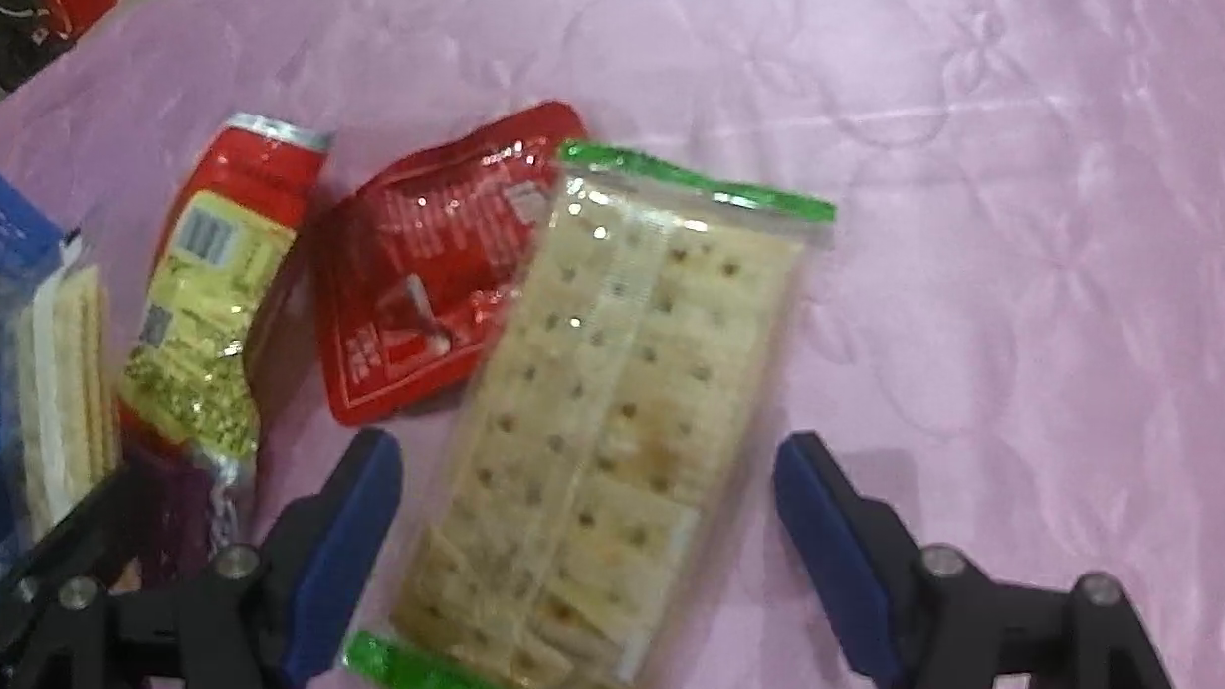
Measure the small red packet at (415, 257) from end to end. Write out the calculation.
True size ≈ 7.9 cm
Endpoints: (341, 423), (472, 132)
Size in pixels = √((472 - 341)² + (423 - 132)²) = 319 px
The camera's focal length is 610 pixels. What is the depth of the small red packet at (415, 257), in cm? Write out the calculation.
Distance from the camera = focal length · true size / size in pixels = 610 · 7.9 / 319 = 15.1 cm
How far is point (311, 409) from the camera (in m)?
0.14
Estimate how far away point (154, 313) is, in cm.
14.4
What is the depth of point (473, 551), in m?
0.11
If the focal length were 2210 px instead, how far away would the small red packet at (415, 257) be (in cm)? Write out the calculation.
Distance from the camera = focal length · true size / size in pixels = 2210 · 7.9 / 319 = 54.7 cm
